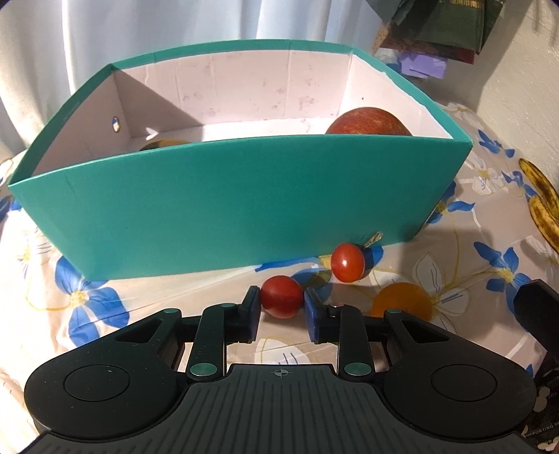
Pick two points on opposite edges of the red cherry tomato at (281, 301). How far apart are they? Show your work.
True size ≈ 2.5 cm
Edge pixels: (281, 275), (281, 318)
Apparent size = 318 − 275 = 43 px
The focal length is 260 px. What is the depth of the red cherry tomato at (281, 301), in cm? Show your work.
Depth = focal length × true size ÷ apparent size = 260 × 2.5 ÷ 43 = 15.1 cm
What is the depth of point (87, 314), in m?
0.15
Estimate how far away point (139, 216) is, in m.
0.12
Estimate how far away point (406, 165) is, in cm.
12.9
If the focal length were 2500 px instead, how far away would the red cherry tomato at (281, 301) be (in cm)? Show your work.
Depth = focal length × true size ÷ apparent size = 2500 × 2.5 ÷ 43 = 145.3 cm
